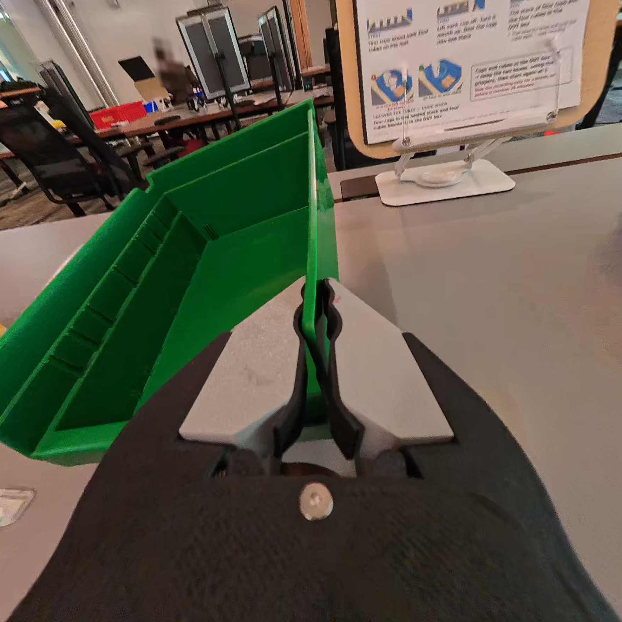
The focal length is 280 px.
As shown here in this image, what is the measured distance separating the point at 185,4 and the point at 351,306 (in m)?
7.504

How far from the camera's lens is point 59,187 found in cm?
229.9

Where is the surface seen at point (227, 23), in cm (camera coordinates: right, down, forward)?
(-39.9, -137.8, 132.9)

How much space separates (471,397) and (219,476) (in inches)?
2.49

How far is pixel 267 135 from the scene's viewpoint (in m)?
0.288

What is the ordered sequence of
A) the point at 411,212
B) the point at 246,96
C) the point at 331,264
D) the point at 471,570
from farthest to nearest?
the point at 246,96
the point at 411,212
the point at 331,264
the point at 471,570

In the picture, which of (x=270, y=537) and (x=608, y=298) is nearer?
(x=270, y=537)

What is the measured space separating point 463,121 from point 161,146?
3.679 meters

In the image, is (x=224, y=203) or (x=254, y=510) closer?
(x=254, y=510)

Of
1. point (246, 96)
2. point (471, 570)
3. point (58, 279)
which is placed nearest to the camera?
point (471, 570)

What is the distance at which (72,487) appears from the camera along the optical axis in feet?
0.819

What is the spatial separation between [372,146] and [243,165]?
0.210 meters

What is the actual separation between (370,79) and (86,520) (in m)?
0.492

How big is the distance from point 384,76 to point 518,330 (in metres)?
0.366

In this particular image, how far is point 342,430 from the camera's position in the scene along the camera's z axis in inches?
2.92

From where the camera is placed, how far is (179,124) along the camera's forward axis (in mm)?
2041

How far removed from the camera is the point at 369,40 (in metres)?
0.357

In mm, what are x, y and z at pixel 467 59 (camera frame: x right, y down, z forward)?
(206, -331, 357)

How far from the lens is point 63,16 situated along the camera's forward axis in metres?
4.748

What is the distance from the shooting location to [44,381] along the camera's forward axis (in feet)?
0.601

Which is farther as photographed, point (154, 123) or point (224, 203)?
point (154, 123)

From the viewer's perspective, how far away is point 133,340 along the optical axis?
0.796 ft

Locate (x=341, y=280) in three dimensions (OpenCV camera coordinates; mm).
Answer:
(42, -43, 380)
